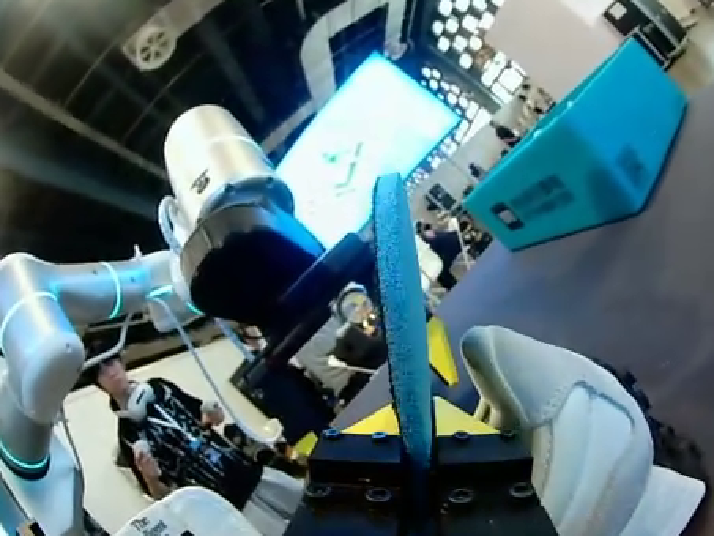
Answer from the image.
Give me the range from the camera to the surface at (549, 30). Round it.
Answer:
3.7 m
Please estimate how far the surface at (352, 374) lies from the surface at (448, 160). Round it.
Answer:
5.1 m
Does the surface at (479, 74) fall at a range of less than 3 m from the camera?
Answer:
Nope
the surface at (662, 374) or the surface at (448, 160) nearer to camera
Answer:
The surface at (662, 374)
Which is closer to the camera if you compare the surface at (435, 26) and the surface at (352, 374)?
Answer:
The surface at (352, 374)
